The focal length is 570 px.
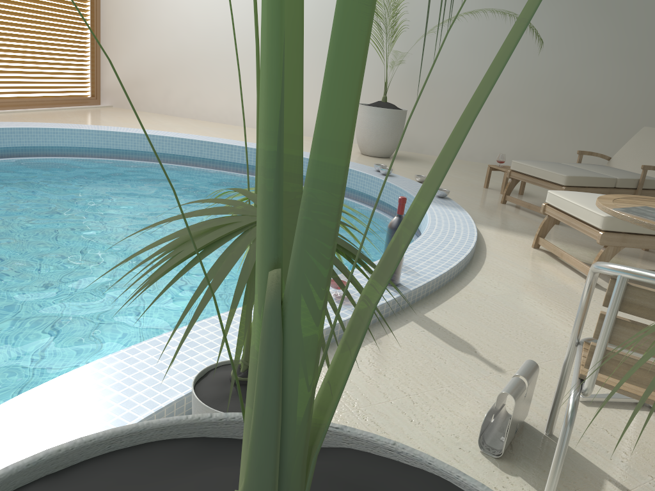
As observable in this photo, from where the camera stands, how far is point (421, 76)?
8.13 metres

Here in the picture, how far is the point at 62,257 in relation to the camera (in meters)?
3.52

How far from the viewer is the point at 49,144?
619cm

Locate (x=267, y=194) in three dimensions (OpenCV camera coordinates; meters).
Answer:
(-0.03, -0.02, 0.26)

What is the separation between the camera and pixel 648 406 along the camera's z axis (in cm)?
211

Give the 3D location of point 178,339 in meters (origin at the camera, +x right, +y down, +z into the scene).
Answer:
(-0.53, 0.33, 2.01)

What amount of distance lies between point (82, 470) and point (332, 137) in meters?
0.52

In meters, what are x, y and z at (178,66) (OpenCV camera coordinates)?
(-2.36, -2.84, 8.97)

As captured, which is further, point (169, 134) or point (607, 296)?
point (169, 134)

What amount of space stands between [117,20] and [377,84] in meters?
4.30

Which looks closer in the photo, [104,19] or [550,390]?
[550,390]

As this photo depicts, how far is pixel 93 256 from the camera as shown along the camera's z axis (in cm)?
360

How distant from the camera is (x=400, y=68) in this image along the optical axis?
8.17 m

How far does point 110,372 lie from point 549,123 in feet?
24.5

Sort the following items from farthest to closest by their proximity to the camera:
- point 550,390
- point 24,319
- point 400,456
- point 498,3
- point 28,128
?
point 498,3, point 28,128, point 24,319, point 550,390, point 400,456

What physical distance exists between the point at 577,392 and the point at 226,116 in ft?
27.1

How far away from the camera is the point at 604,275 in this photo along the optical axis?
11.9 ft

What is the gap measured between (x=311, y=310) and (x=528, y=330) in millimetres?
2587

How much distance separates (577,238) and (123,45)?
25.1 ft

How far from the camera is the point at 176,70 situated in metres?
9.00

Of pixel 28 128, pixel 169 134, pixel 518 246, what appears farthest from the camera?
pixel 169 134

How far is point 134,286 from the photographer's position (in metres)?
3.23

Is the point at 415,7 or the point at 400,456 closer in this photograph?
the point at 400,456
